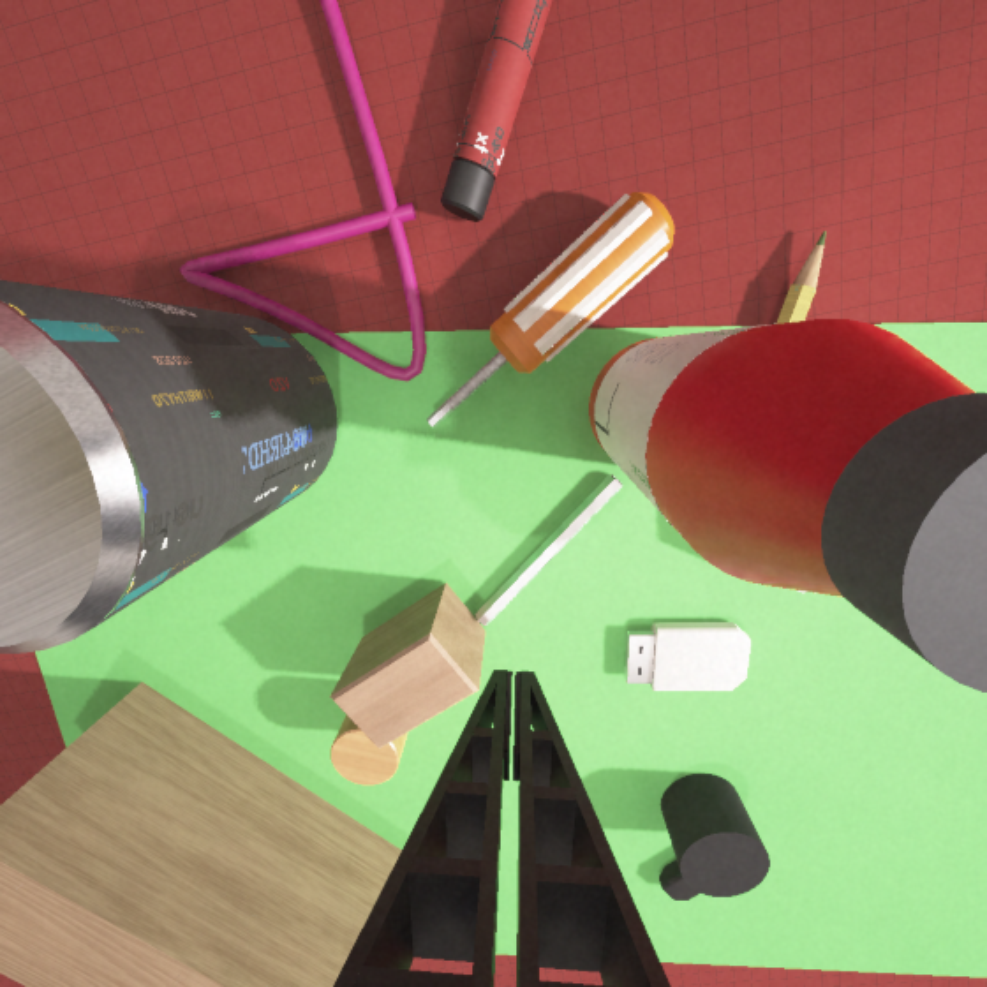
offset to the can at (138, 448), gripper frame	left by 2.7 inches, then up by 2.9 inches, then back by 1.1 inches
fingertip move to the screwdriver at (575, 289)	right by 0.7 inches, then up by 4.2 inches, then forward by 2.1 inches
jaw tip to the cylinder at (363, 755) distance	4.1 inches
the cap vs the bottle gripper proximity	the bottle
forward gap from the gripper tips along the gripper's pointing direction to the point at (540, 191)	3.1 inches
